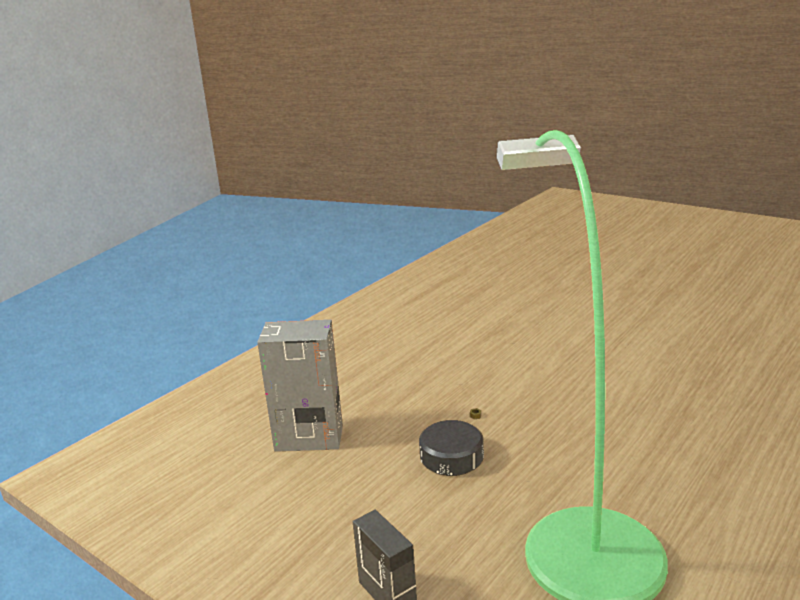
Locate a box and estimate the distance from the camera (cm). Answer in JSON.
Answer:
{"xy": [301, 385], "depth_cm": 99.3}

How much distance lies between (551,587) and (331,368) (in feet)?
1.28

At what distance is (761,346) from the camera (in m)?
1.23

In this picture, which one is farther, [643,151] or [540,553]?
[643,151]

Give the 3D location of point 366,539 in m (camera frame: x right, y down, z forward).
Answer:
(-0.034, 0.242, 0.757)

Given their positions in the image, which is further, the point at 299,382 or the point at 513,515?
the point at 299,382

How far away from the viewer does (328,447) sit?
40.68 inches

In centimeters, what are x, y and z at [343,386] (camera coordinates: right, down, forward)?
(-9.0, 13.7, 118.9)

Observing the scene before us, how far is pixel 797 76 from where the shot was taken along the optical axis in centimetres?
328.9

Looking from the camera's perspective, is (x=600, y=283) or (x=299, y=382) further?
(x=299, y=382)

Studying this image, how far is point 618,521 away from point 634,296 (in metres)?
0.67

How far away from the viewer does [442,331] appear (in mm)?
1344

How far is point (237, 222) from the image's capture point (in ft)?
13.71

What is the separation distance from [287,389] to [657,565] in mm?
495

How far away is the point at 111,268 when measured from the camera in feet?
11.91

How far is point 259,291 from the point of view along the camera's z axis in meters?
3.26

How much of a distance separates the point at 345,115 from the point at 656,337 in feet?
10.48

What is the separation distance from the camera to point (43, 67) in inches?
133.72
